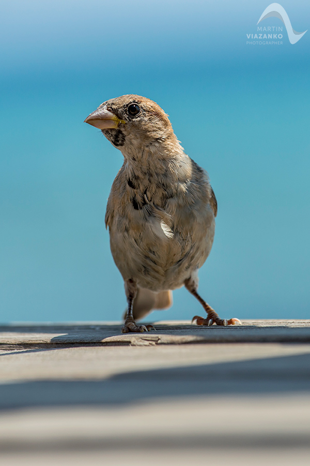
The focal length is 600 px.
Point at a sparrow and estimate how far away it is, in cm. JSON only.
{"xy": [155, 210], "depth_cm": 25.3}
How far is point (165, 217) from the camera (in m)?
0.25
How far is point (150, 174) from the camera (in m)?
0.26
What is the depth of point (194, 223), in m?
0.26
